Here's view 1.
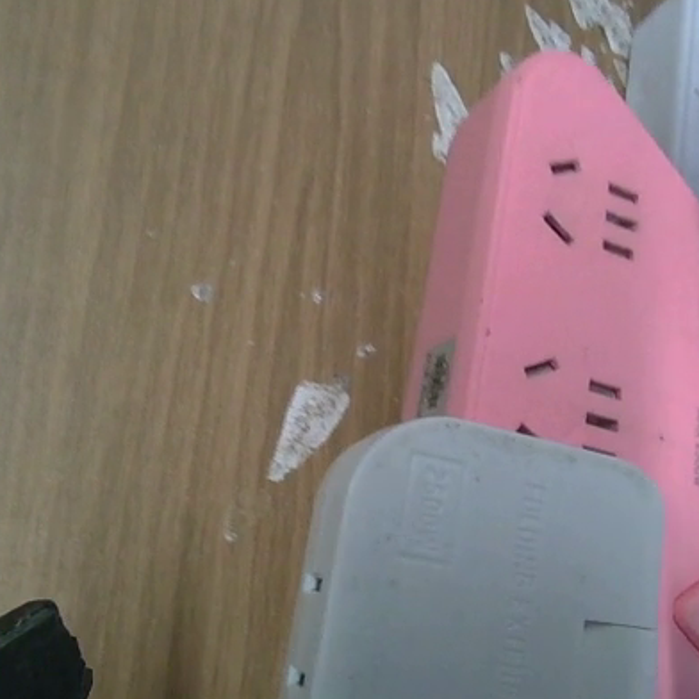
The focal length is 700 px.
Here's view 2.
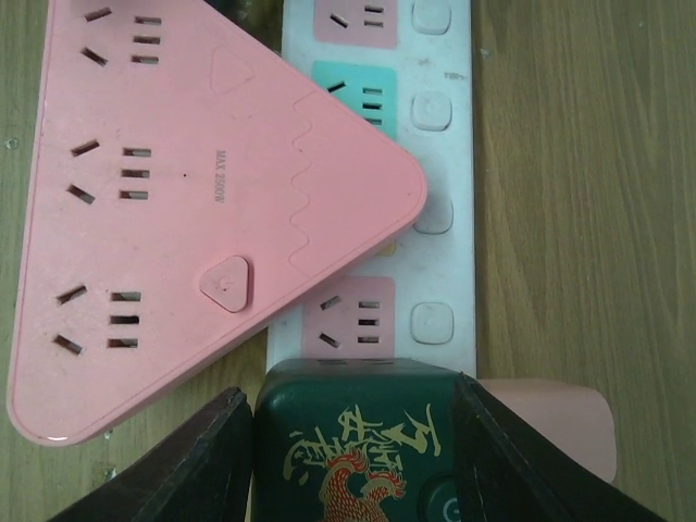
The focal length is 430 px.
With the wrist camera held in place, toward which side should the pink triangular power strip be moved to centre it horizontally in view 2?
right
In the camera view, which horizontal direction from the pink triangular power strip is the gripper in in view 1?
left
